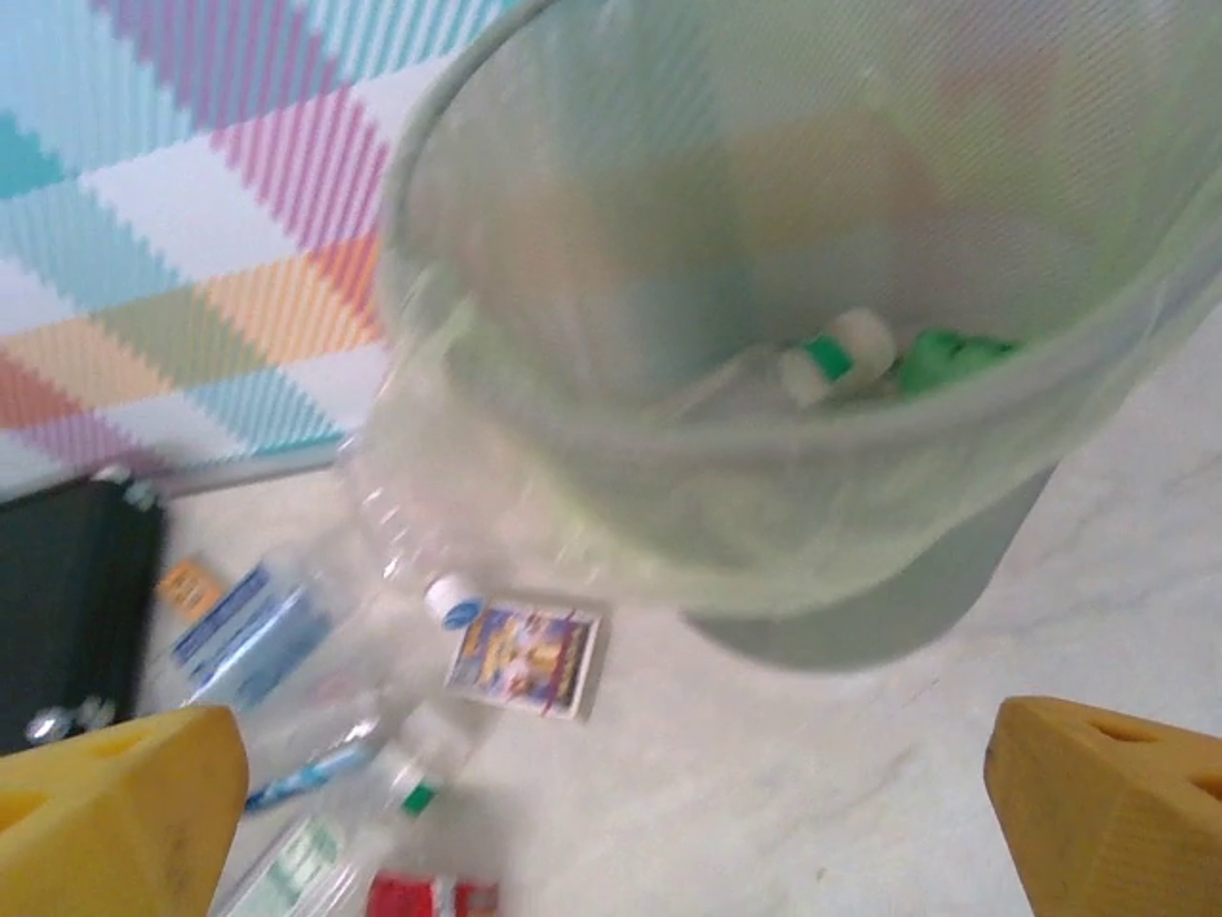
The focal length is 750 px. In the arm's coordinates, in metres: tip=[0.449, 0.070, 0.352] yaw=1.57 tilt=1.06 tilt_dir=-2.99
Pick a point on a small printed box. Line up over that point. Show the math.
Small printed box: pixel (524, 654)
Going straight down, the gripper lands at: (794, 896)
Gap right in the image ≈ -0.140 m
Gap up in the image ≈ 0.129 m
Image right, in the arm's axes = (cos(yaw), sin(yaw)) = (cos(1.57), sin(1.57)) = (0.001, 1.000)
Image up, in the arm's axes = (-sin(yaw), cos(yaw)) = (-1.000, 0.001)
Move = gap right × image right + gap up × image up = -0.140 × (0.001, 1.000) + 0.129 × (-1.000, 0.001) = (-0.129, -0.140) m
Goal = tip + move = (0.449, 0.070) + (-0.129, -0.140) = (0.320, -0.070) m
Distance to move = √((-0.129)² + (-0.140)²) = 0.190 m
Lined up already (within 0.02 m)? 0.190 ≥ 0.02, so no
